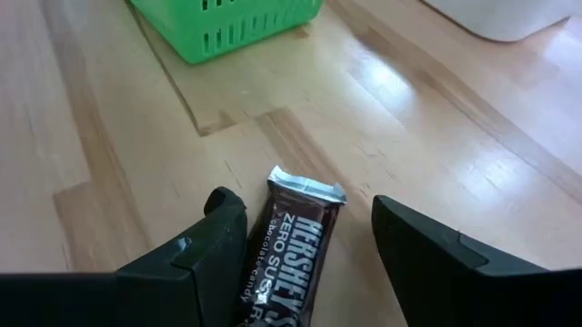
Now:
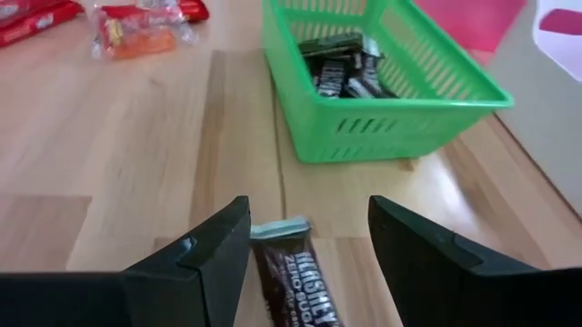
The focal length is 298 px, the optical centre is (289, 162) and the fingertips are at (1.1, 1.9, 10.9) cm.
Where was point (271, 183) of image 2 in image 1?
[169, 100]
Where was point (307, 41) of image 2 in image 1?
out of view
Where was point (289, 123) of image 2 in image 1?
[156, 27]
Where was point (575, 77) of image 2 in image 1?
out of view
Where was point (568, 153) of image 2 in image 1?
out of view
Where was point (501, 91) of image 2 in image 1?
out of view
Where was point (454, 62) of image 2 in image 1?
out of view
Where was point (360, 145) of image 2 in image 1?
[241, 18]
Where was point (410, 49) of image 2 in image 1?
out of view
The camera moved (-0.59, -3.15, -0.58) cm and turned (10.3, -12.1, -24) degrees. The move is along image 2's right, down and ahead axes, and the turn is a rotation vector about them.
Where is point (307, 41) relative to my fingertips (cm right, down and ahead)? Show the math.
Same point in image 1: out of view, so can't triangulate
Estimated depth ≈ 22.8 cm
Right of the camera = (x - centre x) × depth / focal length = (307 - 289) × 22.8 / 298 = 1.4 cm
Down from the camera = (y - centre y) × depth / focal length = (41 - 162) × 22.8 / 298 = -9.3 cm
Offset = (right, down, depth) - fingertips = (1.4, -9.3, 22.8) - (1.1, 1.9, 10.9) = (0.3, -11.2, 11.9) cm
Between the fingers? no
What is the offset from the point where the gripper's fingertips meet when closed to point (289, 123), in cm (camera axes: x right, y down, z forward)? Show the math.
Same point in image 1: (156, 27)
Lens distortion: small
Corrected for the turn = (156, 27) rotated by (-10.3, 12.1, 24) degrees = (278, 66)
Shift in y = 66 - 123 = -57 px
Pixels from centre = 66 - 162 = -96 px
Depth = (focal length × move down - pixels from centre × move ahead) / shift = (298 × (-3.15) - (-96) × (-0.58)) / (-57) = (-938.7 - 55.68) / (-57) = -994.38 / (-57) = 17.4 cm
Right of the camera = (x - centre x) × depth / focal length = (289 - 289) × 17.4 / 298 = 0.0 cm
Down from the camera = (y - centre y) × depth / focal length = (123 - 162) × 17.4 / 298 = -2.3 cm
Offset = (right, down, depth) - fingertips = (0.0, -2.3, 17.4) - (1.1, 1.9, 10.9) = (-1.1, -4.2, 6.5) cm
Between the fingers? no
